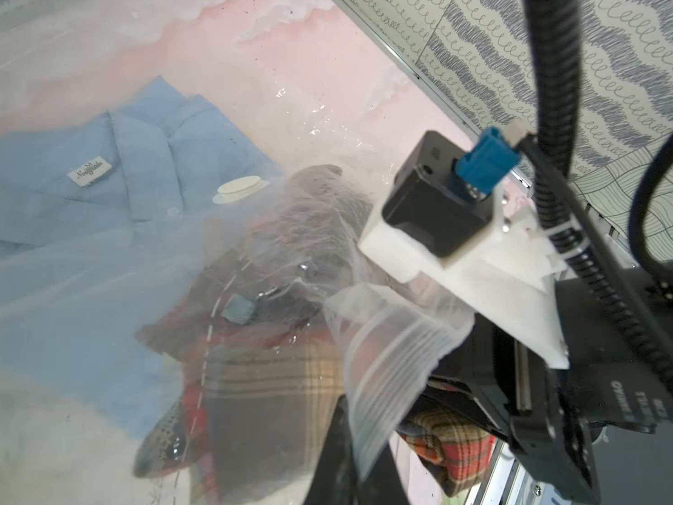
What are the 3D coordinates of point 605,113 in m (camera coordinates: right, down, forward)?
(0.398, -0.192, 0.417)

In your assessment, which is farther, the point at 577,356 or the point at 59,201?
the point at 59,201

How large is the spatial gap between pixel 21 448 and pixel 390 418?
1.125ft

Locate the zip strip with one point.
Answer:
(393, 347)

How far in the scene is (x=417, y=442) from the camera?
17.6 cm

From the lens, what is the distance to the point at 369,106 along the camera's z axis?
452 mm

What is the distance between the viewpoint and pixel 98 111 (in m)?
0.351

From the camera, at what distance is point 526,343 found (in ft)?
0.366

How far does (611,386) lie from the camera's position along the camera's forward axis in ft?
0.349

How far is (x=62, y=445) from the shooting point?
0.274 m

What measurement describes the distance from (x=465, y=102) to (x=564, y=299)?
530 millimetres

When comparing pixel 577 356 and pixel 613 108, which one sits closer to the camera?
pixel 577 356

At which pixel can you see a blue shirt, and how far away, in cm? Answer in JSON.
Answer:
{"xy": [67, 186], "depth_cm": 32.5}

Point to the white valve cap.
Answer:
(240, 191)

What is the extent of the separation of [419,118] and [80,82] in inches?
17.06

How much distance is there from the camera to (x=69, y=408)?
0.280 metres

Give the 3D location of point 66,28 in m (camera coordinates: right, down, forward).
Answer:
(-0.311, -0.242, 0.366)

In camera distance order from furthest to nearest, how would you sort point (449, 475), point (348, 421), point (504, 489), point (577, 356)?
1. point (504, 489)
2. point (449, 475)
3. point (577, 356)
4. point (348, 421)

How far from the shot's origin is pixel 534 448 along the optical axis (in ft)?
0.349

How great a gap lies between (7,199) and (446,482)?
1.411 ft
